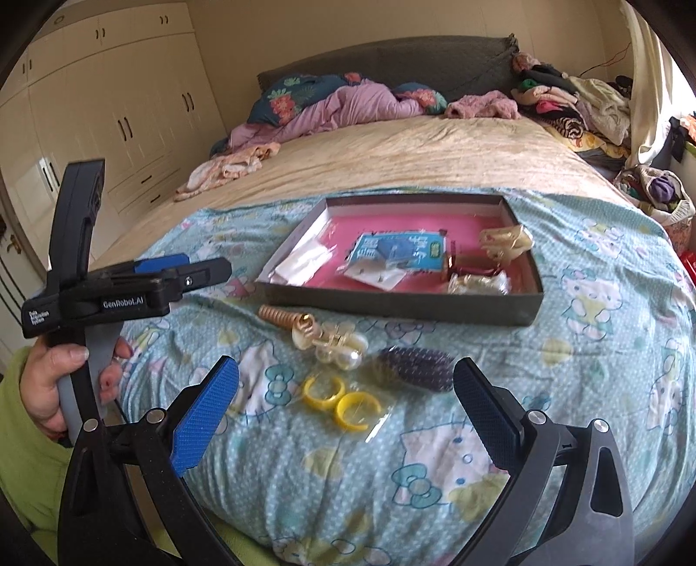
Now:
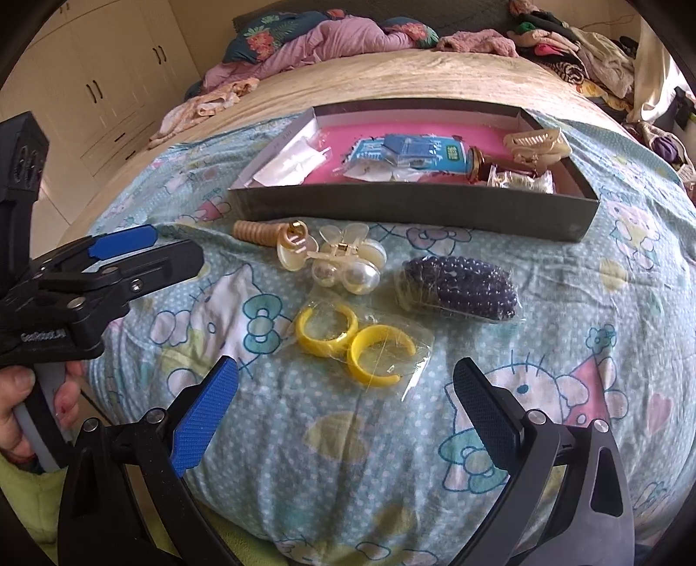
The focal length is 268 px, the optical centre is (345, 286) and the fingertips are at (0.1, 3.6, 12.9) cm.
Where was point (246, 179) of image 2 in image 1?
[269, 271]
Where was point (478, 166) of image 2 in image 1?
[447, 269]
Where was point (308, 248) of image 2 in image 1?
[314, 335]
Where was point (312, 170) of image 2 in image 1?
[320, 266]
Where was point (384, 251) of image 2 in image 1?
[366, 341]
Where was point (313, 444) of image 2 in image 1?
[308, 466]
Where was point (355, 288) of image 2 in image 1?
[344, 366]
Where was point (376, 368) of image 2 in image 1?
[353, 420]
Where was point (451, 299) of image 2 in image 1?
[408, 377]
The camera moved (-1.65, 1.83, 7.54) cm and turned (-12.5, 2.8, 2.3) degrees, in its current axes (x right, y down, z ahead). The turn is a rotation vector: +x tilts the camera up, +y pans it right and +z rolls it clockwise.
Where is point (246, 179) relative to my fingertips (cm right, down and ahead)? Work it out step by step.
Same point in image 1: (269, 271)
Lens distortion: too large to triangulate
Depth by eye ≈ 22.4 cm
Right of the camera ≈ -9.3 cm
Down from the camera ≈ -10.0 cm
Offset = (right, down, depth) − fingertips = (-9.3, -10.0, 22.4) − (0.1, 3.6, 12.9) = (-9.4, -13.6, 9.5) cm
Between the fingers? no
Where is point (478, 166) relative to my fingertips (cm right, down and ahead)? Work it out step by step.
Same point in image 1: (447, 269)
Lens distortion: too large to triangulate
Depth by eye ≈ 17.7 cm
Right of the camera ≈ 10.5 cm
Down from the camera ≈ -9.5 cm
Offset = (right, down, depth) − fingertips = (10.5, -9.5, 17.7) − (0.1, 3.6, 12.9) = (10.4, -13.1, 4.8) cm
Between the fingers? no
